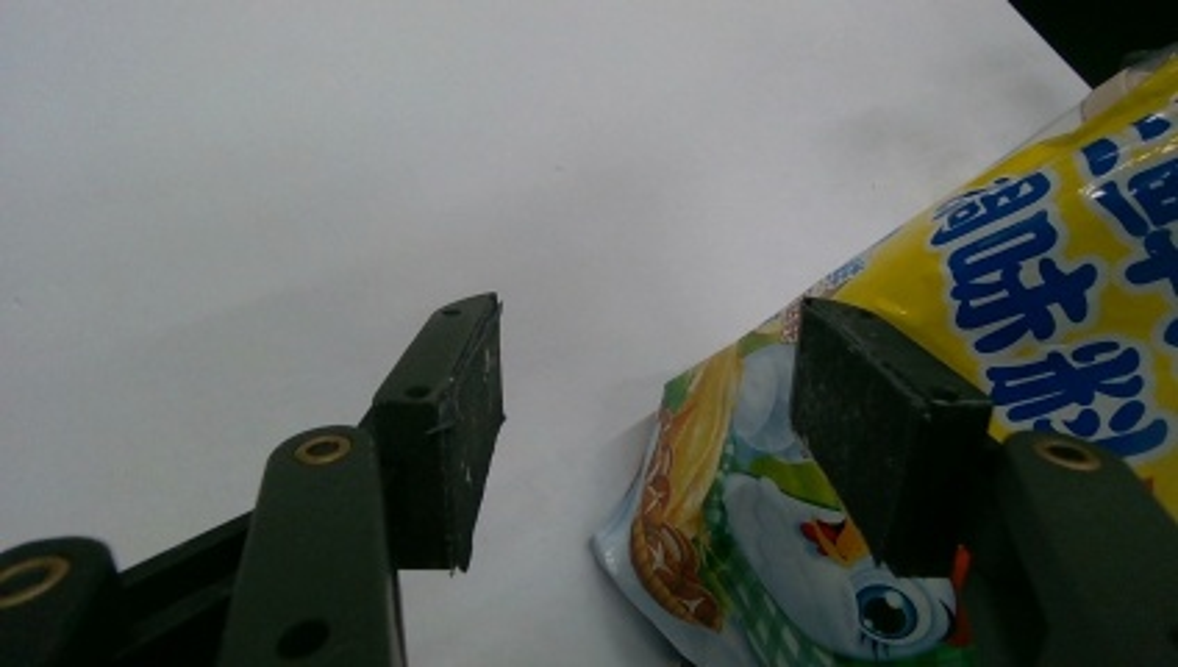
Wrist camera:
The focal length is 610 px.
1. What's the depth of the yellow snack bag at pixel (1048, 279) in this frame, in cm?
Looks like 10.1 cm.
